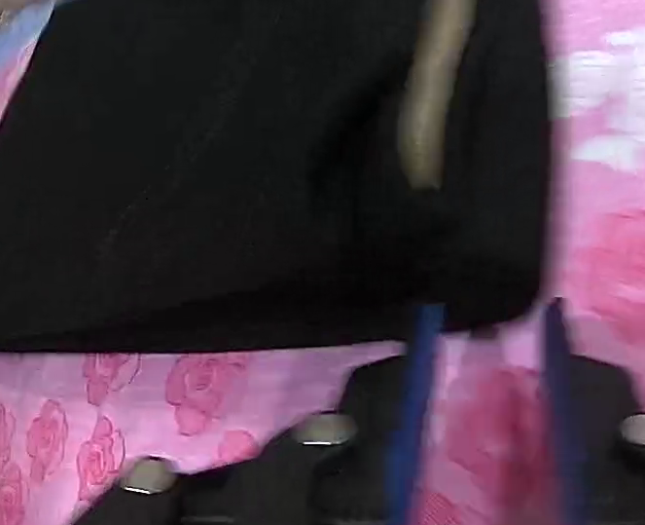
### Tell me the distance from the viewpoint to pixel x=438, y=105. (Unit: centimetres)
The depth is 15.5 cm.

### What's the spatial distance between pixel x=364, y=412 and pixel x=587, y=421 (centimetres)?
Looks like 3.4 cm.

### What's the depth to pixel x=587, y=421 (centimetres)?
It's 8.3 cm away.

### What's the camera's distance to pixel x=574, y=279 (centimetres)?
14.8 cm, roughly.

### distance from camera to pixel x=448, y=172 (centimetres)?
15.0 cm, roughly.

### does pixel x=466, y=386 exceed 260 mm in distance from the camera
nope

